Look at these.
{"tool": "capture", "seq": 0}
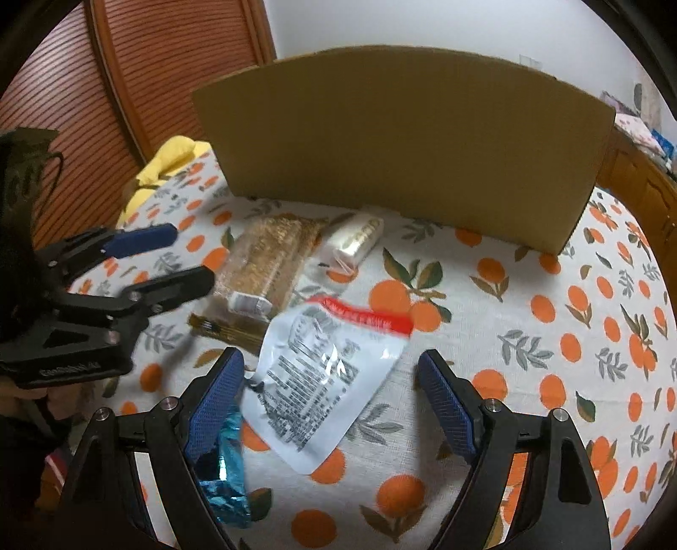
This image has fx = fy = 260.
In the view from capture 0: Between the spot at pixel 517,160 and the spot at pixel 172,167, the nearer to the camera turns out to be the spot at pixel 517,160.
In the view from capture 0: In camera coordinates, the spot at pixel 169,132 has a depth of 62 cm.
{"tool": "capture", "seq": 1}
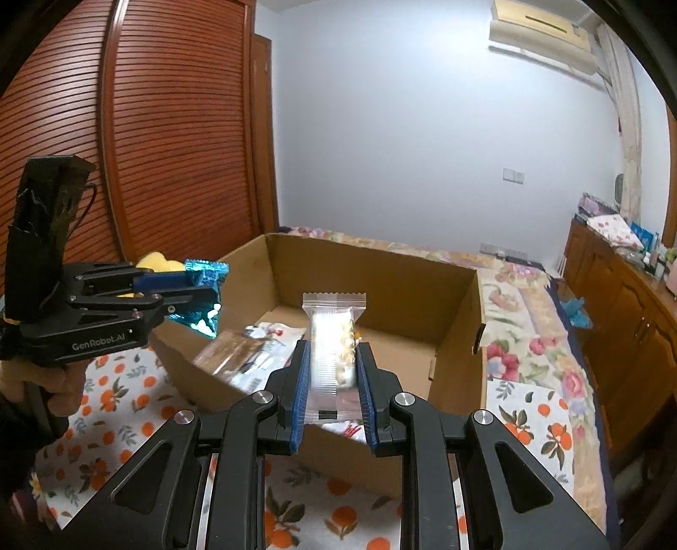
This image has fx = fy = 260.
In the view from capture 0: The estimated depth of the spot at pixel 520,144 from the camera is 10 cm.
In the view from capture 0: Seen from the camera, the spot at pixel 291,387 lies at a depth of 10 cm.
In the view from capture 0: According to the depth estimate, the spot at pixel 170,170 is 52 cm from the camera.
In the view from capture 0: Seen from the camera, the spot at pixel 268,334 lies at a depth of 12 cm.
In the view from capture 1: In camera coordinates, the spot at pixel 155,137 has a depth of 63 cm.
